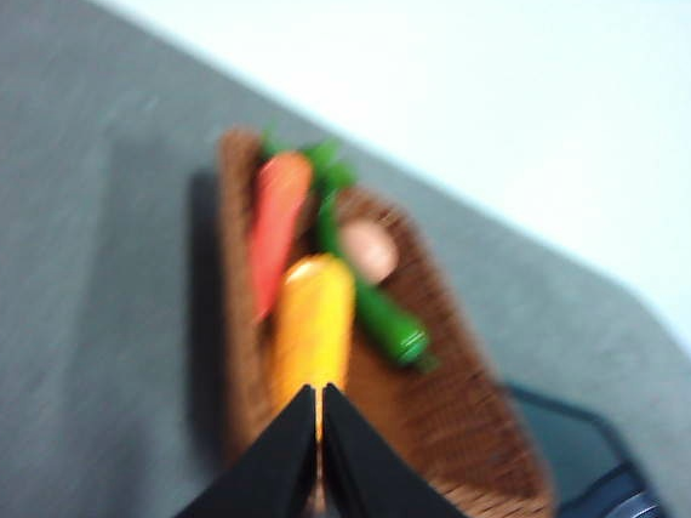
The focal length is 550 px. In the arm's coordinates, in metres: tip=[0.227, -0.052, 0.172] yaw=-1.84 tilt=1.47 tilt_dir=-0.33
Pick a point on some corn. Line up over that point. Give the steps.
Corn: at (315, 326)
Going straight down, the gripper lands: below the image
Error right in the image ~ 0.041 m
Error up in the image ~ 0.161 m
Image right, in the arm's axes = (cos(yaw), sin(yaw)) = (cos(-1.84), sin(-1.84)) = (-0.266, -0.964)
Image up, in the arm's axes = (-sin(yaw), cos(yaw)) = (0.964, -0.266)
Move = error right * image right + error up * image up = 0.041 * (-0.266, -0.964) + 0.161 * (0.964, -0.266) = (0.144, -0.082) m
Goal = tip + move = (0.227, -0.052) + (0.144, -0.082) = (0.371, -0.134) m
Length of the move = sqrt(0.144**2 + (-0.082)**2) = 0.166 m
Already lined up (within 0.02 m)? 0.166 >= 0.02, so no
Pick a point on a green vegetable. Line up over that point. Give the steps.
Green vegetable: at (389, 326)
Going straight down, the gripper lands: below the image
Error right in the image ~ 0.110 m
Error up in the image ~ 0.234 m
Image right, in the arm's axes = (cos(yaw), sin(yaw)) = (cos(-1.84), sin(-1.84)) = (-0.266, -0.964)
Image up, in the arm's axes = (-sin(yaw), cos(yaw)) = (0.964, -0.266)
Move = error right * image right + error up * image up = 0.110 * (-0.266, -0.964) + 0.234 * (0.964, -0.266) = (0.196, -0.168) m
Goal = tip + move = (0.227, -0.052) + (0.196, -0.168) = (0.423, -0.220) m
Length of the move = sqrt(0.196**2 + (-0.168)**2) = 0.258 m
Already lined up (within 0.02 m)? 0.258 >= 0.02, so no
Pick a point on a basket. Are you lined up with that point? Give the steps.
Basket: at (468, 422)
Going straight down, the gripper lands: below the image
Error right in the image ~ 0.165 m
Error up in the image ~ 0.172 m
Image right, in the arm's axes = (cos(yaw), sin(yaw)) = (cos(-1.84), sin(-1.84)) = (-0.266, -0.964)
Image up, in the arm's axes = (-sin(yaw), cos(yaw)) = (0.964, -0.266)
Move = error right * image right + error up * image up = 0.165 * (-0.266, -0.964) + 0.172 * (0.964, -0.266) = (0.122, -0.205) m
Goal = tip + move = (0.227, -0.052) + (0.122, -0.205) = (0.349, -0.257) m
Length of the move = sqrt(0.122**2 + (-0.205)**2) = 0.239 m
Lined up (within 0.02 m)? 0.239 >= 0.02, so no
